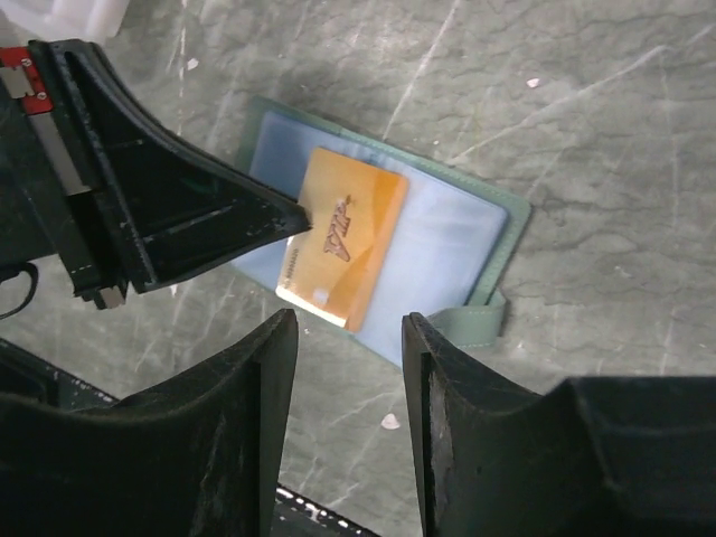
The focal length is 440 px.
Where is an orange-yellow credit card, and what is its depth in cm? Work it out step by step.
Position in the image: (351, 198)
Edges: (312, 313), (363, 162)
Span in pixels = √((363 - 312)² + (313 - 162)²) = 159 px
Physical span ≈ 8.5 cm
Distance from the camera = focal length · physical span / span in pixels = 440 · 8.5 / 159 = 23.5 cm
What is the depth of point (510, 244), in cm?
19.9
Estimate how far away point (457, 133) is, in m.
0.20
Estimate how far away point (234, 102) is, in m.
0.26
